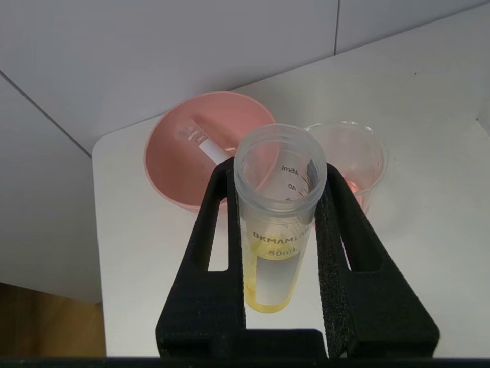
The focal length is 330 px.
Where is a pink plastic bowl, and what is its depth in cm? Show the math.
Pixel: (227, 113)
Edges: (156, 191), (240, 94)
Size in the image = √((240 − 156)² + (191 − 94)²) = 128 px
Actual size ≈ 14.5 cm
Distance from the camera = focal length × actual size ÷ size in the image = 330 × 14.5 ÷ 128 = 37.4 cm
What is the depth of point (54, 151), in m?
0.477
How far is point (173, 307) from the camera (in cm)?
7.1
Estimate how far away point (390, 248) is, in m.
0.352
